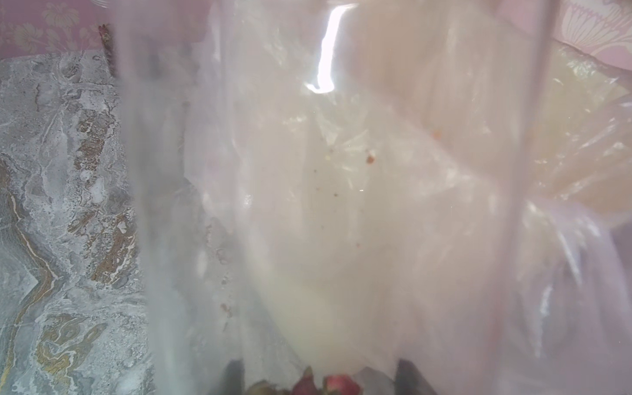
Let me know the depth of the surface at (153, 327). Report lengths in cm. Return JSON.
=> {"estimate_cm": 27.7}
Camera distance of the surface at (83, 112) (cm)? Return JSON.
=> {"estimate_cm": 43.0}
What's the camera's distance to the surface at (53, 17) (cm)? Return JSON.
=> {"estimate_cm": 52.6}
